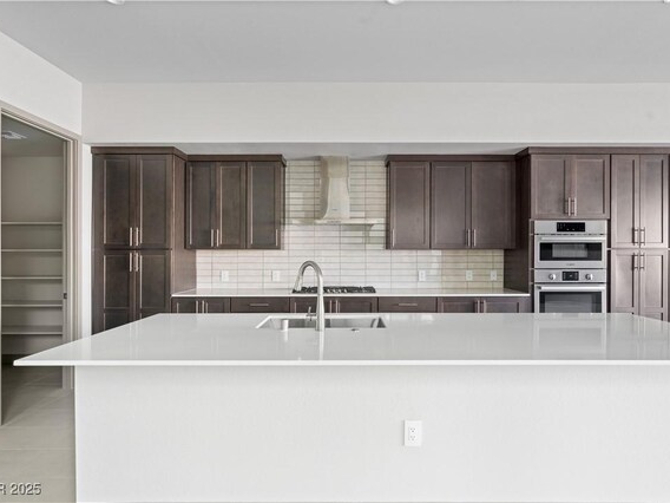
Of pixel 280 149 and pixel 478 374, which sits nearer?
pixel 478 374

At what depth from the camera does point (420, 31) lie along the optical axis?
10.9 ft

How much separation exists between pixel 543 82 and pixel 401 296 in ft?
7.09

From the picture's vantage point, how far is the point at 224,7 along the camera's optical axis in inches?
121

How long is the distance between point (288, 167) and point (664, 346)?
3.78 metres

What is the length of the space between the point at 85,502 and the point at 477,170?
12.9ft

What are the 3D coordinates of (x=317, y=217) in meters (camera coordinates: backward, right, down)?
(-5.07, -0.16, -0.33)

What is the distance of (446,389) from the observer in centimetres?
226

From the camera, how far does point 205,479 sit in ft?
7.52

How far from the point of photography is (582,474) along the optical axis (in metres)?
2.24

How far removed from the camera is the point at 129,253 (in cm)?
461

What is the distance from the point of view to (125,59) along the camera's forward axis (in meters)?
3.90

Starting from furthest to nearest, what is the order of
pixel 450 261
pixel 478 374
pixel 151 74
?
pixel 450 261, pixel 151 74, pixel 478 374

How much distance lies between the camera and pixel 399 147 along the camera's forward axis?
452 cm

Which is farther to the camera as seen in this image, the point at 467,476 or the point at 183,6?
the point at 183,6

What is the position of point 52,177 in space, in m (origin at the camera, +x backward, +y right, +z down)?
(-5.93, -3.15, -0.82)

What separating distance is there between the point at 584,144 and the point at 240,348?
361cm

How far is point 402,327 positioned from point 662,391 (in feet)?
3.88

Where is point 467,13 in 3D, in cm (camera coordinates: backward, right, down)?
(-308, 79, -142)

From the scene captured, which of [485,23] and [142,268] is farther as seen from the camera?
[142,268]

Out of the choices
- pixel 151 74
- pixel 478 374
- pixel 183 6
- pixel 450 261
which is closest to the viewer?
pixel 478 374

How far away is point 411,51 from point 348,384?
2.48m

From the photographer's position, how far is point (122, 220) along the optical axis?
4.62m
